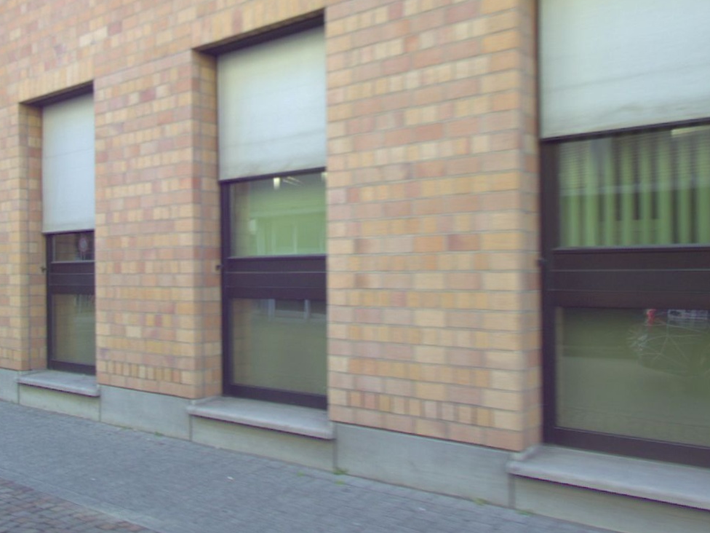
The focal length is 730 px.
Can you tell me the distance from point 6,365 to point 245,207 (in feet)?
12.6

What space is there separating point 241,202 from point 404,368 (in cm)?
252

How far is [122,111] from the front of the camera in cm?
701

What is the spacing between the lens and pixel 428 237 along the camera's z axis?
5.15 m

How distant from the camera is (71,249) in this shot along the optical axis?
864 cm

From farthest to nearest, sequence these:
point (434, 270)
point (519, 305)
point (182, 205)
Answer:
point (182, 205), point (434, 270), point (519, 305)

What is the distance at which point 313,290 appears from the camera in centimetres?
618

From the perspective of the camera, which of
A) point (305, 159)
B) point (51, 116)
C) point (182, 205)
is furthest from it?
point (51, 116)

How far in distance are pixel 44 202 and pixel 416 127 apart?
5.16 m

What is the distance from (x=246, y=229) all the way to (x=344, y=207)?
1623 mm

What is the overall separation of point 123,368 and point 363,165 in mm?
3310

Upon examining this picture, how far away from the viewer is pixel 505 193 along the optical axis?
4.86m

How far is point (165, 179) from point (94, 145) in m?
1.61

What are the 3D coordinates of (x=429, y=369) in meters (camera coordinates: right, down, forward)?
(0.50, 0.68, 5.13)

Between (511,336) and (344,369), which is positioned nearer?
(511,336)

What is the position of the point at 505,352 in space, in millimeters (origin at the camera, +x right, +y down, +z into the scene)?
(943, 533, 4849)

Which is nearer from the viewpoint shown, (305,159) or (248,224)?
(305,159)

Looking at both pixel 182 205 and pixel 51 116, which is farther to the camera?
pixel 51 116

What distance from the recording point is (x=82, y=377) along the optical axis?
792 cm

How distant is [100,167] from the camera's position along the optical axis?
7214 mm

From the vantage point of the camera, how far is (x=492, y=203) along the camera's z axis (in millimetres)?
4910

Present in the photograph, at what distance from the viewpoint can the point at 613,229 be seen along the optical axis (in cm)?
489

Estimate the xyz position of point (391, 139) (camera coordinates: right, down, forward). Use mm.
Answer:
(248, -884, 5297)
